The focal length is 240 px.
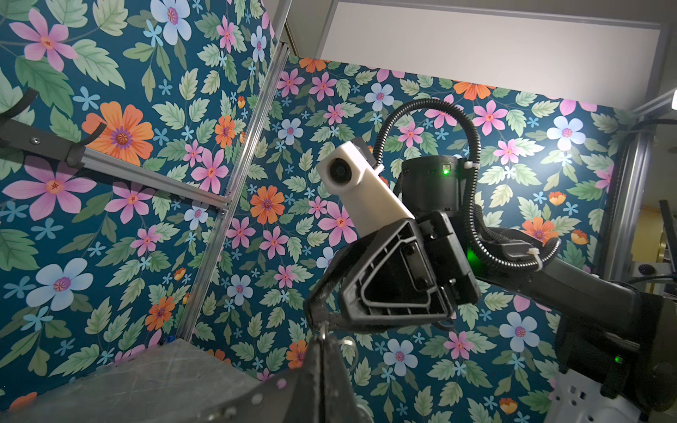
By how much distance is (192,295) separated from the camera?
2.409ft

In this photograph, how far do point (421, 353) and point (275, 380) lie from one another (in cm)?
67.0

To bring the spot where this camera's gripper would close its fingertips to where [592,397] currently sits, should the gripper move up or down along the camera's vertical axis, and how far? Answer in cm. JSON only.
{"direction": "down", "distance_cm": 15.9}

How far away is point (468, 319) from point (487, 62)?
27.75 inches

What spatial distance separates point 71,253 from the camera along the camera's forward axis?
0.417m

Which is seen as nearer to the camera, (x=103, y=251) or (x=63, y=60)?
(x=63, y=60)

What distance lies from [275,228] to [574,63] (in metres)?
0.969

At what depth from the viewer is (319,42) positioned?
2.839 ft

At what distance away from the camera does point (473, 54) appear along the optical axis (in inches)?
28.69

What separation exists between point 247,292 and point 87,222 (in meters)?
0.419

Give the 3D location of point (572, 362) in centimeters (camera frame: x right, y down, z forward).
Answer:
(32.4, 18.0, 30.8)

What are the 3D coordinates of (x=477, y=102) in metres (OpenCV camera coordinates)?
(0.441, -0.302, 0.682)

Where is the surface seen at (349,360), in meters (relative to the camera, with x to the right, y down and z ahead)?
(0.071, 0.383, 0.663)

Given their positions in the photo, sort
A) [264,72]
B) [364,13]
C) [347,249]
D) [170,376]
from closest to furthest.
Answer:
[347,249]
[170,376]
[264,72]
[364,13]

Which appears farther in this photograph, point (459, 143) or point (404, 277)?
point (459, 143)

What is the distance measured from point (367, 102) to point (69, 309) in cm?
84.0

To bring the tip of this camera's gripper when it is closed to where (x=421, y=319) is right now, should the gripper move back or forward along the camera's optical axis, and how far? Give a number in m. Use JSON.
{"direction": "forward", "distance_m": 0.049}

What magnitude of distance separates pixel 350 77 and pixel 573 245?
29.67 inches

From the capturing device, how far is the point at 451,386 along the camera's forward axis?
610mm

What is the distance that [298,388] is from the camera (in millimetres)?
68

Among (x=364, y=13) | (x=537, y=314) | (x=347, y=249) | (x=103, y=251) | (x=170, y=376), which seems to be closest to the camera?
(x=347, y=249)

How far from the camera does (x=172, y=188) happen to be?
54.1 centimetres

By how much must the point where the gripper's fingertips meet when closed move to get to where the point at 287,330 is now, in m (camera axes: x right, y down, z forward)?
(-0.109, 0.269, 0.605)

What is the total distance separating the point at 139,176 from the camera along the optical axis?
462 mm

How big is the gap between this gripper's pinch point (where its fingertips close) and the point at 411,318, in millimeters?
70

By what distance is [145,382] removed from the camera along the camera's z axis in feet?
1.643
